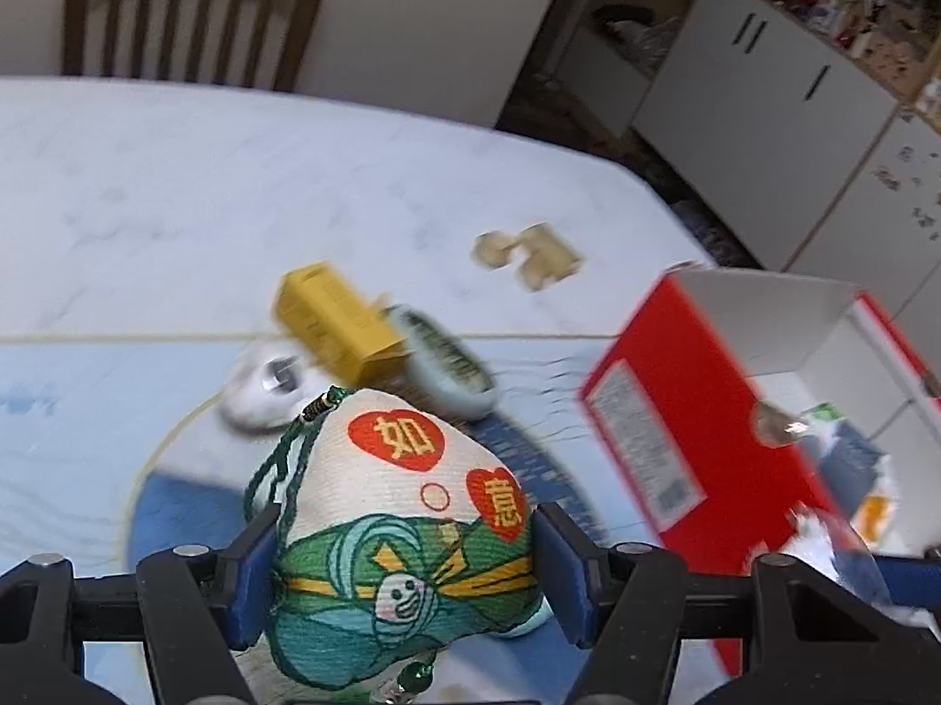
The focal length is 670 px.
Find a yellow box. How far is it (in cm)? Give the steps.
Pixel: (352, 339)
Edges: (286, 274), (392, 380)
Apparent span = √((392 - 286)² + (380 - 274)²) = 150 px
Real span ≈ 8.3 cm
Depth = focal length · real span / apparent span = 670 · 8.3 / 150 = 37.1 cm
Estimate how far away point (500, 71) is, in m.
1.393
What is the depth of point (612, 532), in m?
0.357
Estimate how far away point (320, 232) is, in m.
0.453
